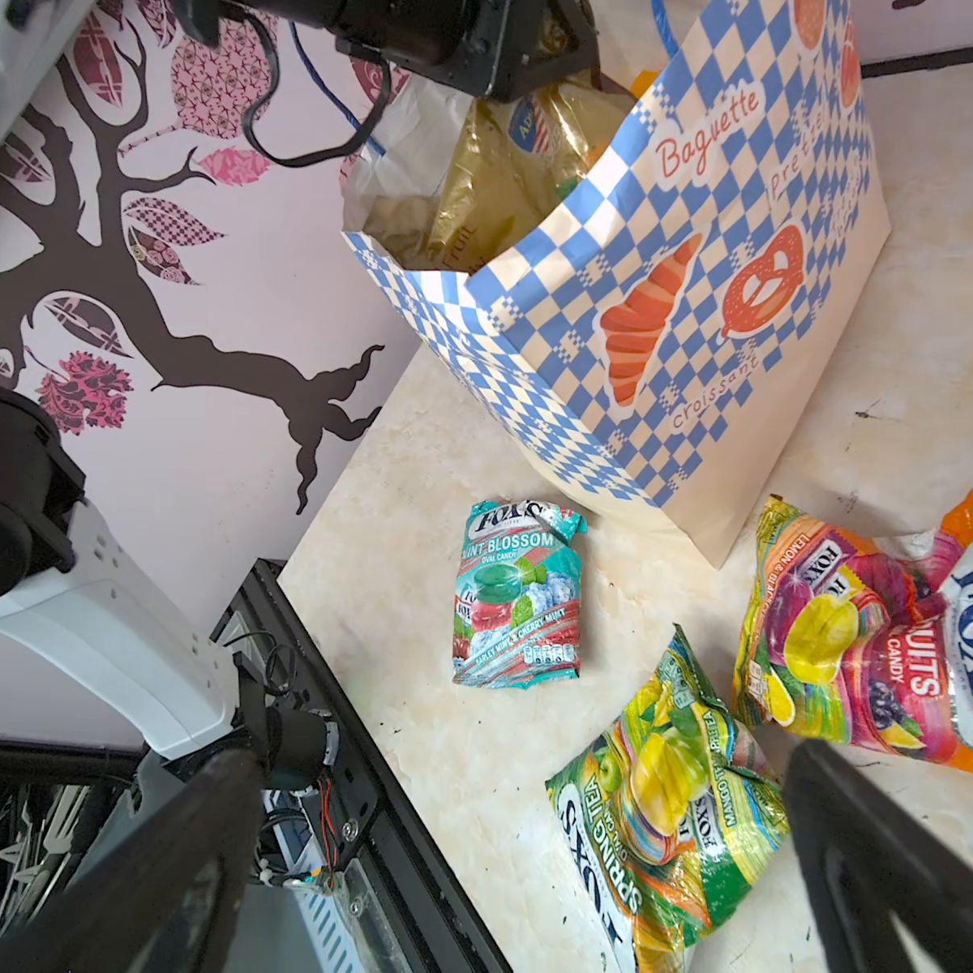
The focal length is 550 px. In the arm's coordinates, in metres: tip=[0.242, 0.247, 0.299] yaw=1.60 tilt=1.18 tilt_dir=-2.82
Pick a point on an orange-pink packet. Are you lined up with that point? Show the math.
Orange-pink packet: pixel (926, 642)
Where the gripper would land if lowered straight down: (826, 840)
Offset right in the image ≈ 0.074 m
Offset up in the image ≈ 0.069 m
Image right, in the arm's axes = (cos(yaw), sin(yaw)) = (cos(1.60), sin(1.60)) = (-0.029, 1.000)
Image up, in the arm's axes = (-sin(yaw), cos(yaw)) = (-1.000, -0.029)
Move = offset right × image right + offset up × image up = 0.074 × (-0.029, 1.000) + 0.069 × (-1.000, -0.029) = (-0.071, 0.072) m
New position = tip + move = (0.242, 0.247) + (-0.071, 0.072) = (0.171, 0.319) m
Distance to move = √((-0.071)² + 0.072²) = 0.101 m
Lined up (within 0.02 m)? 0.101 ≥ 0.02, so no
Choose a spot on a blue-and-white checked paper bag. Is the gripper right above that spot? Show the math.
Blue-and-white checked paper bag: pixel (675, 322)
Where the gripper would land if lowered straight down: (826, 840)
Offset right in the image ≈ 0.025 m (measured parallel to the ground, though from here the point appears left of the landing spot)
Offset up in the image ≈ 0.178 m
Image right, in the arm's axes = (cos(yaw), sin(yaw)) = (cos(1.60), sin(1.60)) = (-0.029, 1.000)
Image up, in the arm's axes = (-sin(yaw), cos(yaw)) = (-1.000, -0.029)
Move = offset right × image right + offset up × image up = 0.025 × (-0.029, 1.000) + 0.178 × (-1.000, -0.029) = (-0.179, 0.020) m
New position = tip + move = (0.242, 0.247) + (-0.179, 0.020) = (0.063, 0.267) m
Distance to move = √((-0.179)² + 0.020²) = 0.180 m
Lined up (within 0.02 m)? 0.180 ≥ 0.02, so no
